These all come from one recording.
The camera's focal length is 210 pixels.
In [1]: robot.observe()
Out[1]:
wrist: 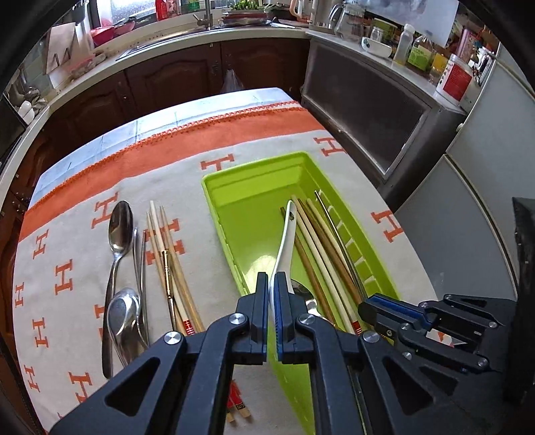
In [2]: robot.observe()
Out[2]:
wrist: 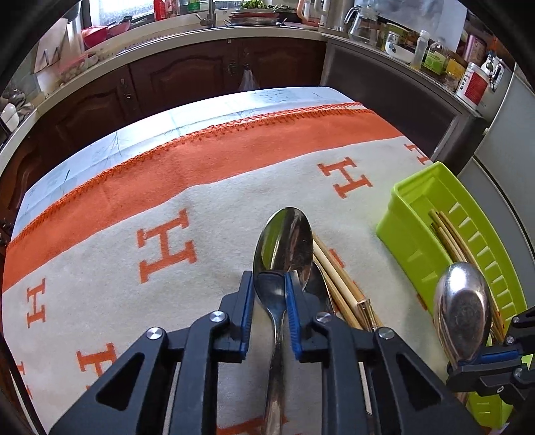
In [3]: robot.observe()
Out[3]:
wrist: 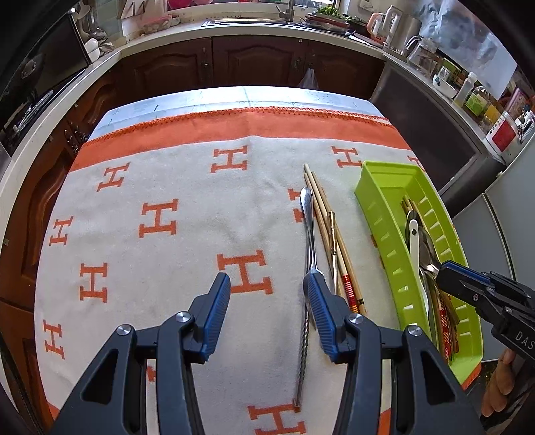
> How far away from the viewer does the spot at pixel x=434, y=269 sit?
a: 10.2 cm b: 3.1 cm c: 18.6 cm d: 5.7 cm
c: 18.6 cm
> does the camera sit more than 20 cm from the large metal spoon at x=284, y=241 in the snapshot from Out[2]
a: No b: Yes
a: No
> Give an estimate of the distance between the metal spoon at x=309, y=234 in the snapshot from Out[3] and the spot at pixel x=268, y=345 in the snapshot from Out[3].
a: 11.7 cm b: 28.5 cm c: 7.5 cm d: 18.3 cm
a: 11.7 cm
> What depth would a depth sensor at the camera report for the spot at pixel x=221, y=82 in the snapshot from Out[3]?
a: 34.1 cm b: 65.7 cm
b: 65.7 cm
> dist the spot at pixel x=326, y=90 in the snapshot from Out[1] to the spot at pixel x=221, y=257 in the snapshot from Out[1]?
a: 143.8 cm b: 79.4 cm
b: 79.4 cm
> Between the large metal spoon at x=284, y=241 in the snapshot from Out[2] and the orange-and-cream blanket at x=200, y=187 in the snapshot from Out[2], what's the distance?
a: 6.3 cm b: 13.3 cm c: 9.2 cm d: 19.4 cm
c: 9.2 cm
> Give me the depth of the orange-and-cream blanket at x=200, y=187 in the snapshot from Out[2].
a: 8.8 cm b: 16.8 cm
b: 16.8 cm
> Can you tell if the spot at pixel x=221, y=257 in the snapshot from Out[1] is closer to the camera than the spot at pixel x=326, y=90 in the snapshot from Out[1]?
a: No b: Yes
b: Yes
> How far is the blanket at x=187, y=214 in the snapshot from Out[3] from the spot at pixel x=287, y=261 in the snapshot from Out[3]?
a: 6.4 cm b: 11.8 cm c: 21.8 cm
b: 11.8 cm
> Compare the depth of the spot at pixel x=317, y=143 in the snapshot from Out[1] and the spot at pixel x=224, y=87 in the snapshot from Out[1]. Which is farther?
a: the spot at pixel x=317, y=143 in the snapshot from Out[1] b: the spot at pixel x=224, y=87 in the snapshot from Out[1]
b: the spot at pixel x=224, y=87 in the snapshot from Out[1]
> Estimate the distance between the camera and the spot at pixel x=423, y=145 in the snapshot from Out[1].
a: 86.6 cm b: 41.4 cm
b: 41.4 cm
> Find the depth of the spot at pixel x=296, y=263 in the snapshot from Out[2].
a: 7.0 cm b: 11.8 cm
b: 11.8 cm
